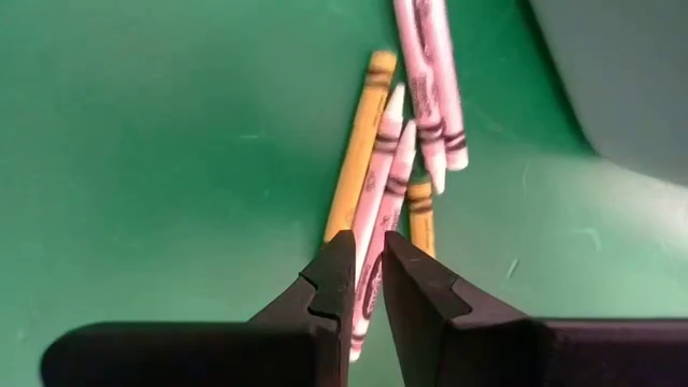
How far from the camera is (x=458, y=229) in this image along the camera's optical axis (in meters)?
0.144

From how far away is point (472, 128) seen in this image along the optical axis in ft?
0.448

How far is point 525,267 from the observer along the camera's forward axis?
15.8 cm

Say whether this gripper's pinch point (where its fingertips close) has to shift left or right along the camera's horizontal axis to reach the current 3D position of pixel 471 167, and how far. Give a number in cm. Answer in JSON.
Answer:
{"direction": "right", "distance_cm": 4.2}

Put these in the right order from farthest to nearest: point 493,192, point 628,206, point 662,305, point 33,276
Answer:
point 662,305 → point 628,206 → point 493,192 → point 33,276

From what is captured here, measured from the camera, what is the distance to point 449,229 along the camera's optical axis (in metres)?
0.143

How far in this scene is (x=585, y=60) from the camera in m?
0.117

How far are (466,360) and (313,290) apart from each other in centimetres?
2.9

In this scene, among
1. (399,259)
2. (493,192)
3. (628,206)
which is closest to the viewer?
(399,259)

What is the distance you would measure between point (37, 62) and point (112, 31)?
2.2 centimetres

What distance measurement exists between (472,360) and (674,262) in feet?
0.680

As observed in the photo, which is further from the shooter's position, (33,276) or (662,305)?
(662,305)

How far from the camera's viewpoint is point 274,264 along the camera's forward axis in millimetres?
126

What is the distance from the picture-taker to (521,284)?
16.0cm

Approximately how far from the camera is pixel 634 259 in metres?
0.177

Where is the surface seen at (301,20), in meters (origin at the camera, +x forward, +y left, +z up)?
(0.112, 0.012, 0.055)

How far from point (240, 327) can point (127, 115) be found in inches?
3.74

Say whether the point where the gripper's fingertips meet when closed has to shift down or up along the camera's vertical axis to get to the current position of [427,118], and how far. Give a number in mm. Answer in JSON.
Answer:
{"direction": "up", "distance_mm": 44}

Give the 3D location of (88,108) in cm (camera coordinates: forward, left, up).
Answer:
(10.1, 7.3, 2.5)

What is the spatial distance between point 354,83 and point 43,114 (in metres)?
0.093

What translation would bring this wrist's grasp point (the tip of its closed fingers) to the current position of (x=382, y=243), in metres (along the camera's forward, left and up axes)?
(0.019, -0.005, 0.000)

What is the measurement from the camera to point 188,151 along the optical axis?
0.363 ft

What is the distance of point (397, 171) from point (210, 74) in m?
0.069

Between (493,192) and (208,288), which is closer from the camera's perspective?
(208,288)

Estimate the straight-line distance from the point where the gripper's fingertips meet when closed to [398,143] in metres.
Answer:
0.040

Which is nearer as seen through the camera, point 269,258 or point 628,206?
point 269,258

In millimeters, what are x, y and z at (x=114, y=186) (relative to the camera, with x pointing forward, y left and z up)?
(107, 70, 2)
